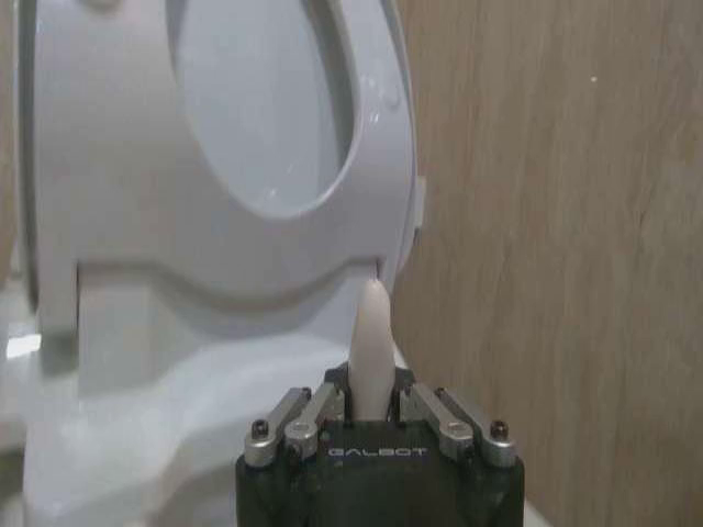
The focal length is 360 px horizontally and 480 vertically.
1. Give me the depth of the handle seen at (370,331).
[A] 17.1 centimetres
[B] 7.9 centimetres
[A] 17.1 centimetres
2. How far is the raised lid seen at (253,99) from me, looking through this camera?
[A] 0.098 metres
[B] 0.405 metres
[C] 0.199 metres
[B] 0.405 metres
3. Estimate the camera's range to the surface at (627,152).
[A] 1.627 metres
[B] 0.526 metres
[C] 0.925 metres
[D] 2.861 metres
[B] 0.526 metres
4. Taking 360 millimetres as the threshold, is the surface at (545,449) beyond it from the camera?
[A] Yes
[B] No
[A] Yes
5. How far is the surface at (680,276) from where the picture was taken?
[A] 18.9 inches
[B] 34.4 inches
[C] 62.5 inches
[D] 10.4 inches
[A] 18.9 inches
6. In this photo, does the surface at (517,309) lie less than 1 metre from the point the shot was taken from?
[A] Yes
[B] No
[A] Yes
